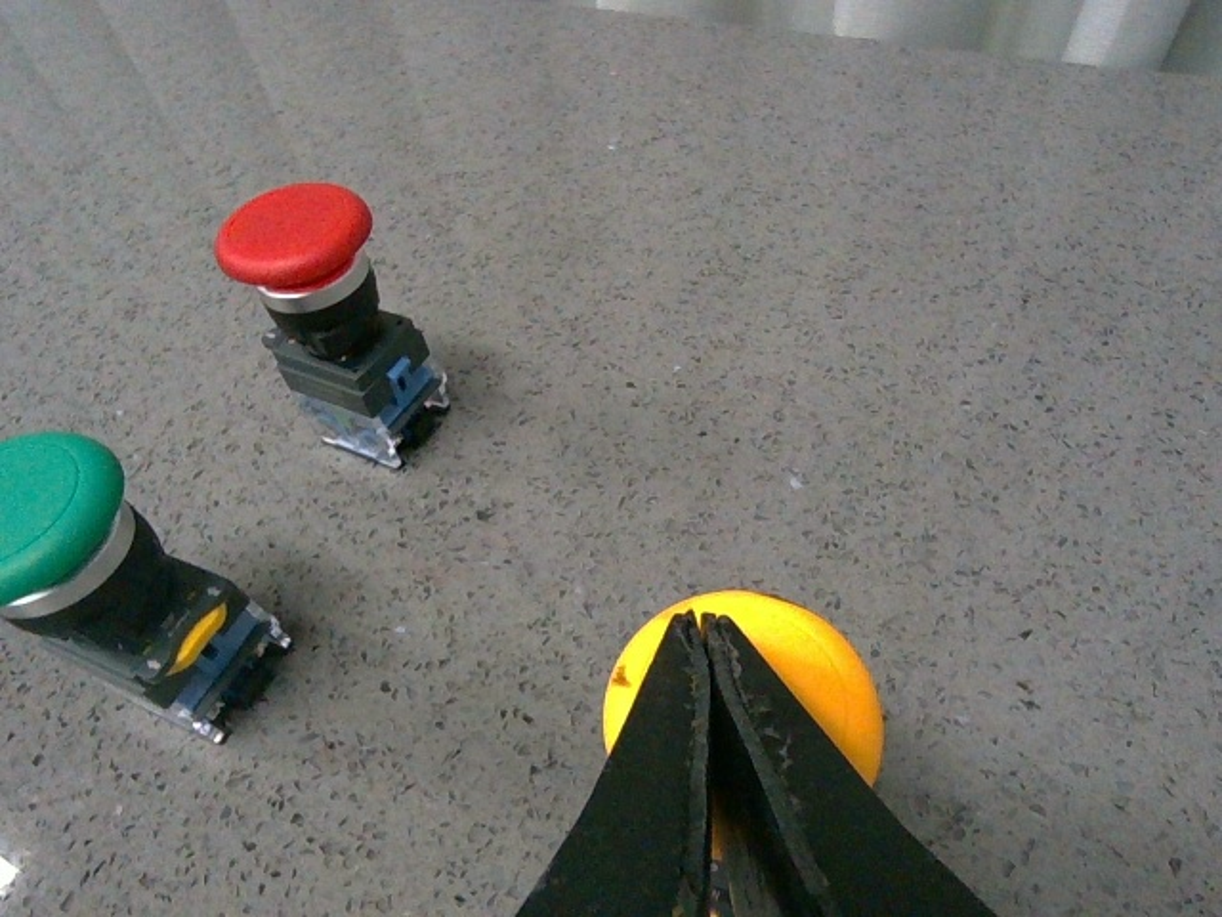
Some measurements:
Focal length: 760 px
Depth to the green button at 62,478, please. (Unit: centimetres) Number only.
14.3
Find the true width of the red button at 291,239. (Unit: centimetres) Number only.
3.8
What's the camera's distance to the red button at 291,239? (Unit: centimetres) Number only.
19.0
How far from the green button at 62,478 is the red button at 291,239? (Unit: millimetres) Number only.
79
